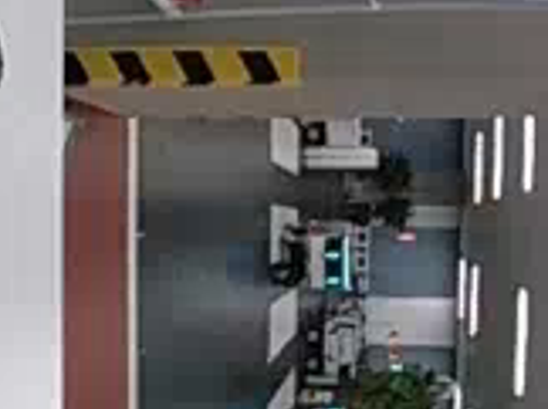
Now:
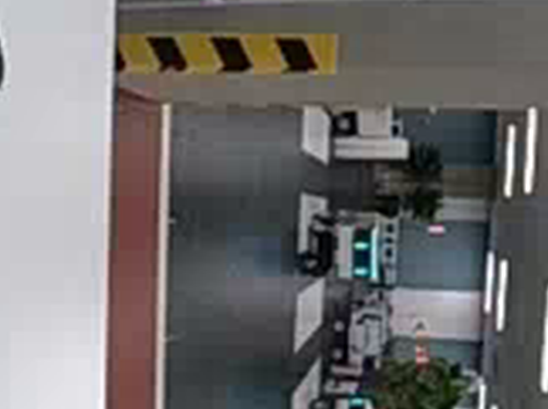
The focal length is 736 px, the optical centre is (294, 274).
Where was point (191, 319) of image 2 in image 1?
[162, 332]
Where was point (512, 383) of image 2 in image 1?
[487, 388]
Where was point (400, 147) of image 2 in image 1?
[370, 156]
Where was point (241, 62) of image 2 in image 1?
[204, 75]
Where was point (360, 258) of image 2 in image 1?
[332, 268]
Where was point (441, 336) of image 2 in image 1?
[414, 343]
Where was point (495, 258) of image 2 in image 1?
[467, 265]
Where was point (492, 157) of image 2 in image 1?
[461, 164]
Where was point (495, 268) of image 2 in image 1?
[467, 275]
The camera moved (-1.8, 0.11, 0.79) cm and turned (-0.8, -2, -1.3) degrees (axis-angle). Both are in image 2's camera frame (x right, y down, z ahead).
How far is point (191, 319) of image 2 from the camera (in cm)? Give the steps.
In image 1: (162, 332)
Lens distortion: small
Without the rotation = (162, 332) rotated by (0.8, 2, 1.3) degrees = (187, 319)
Disparity in x = 187 − 191 = -4 px, too small to triangulate
Depth by eye ≈ 369.2 cm
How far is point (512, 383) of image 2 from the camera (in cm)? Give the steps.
In image 1: (487, 388)
Lens distortion: small
Without the rotation = (487, 388) rotated by (0.8, 2, 1.3) degrees = (512, 383)
Disparity in x = 512 − 512 = 0 px, too small to triangulate
Depth by eye ≈ 1003.1 cm
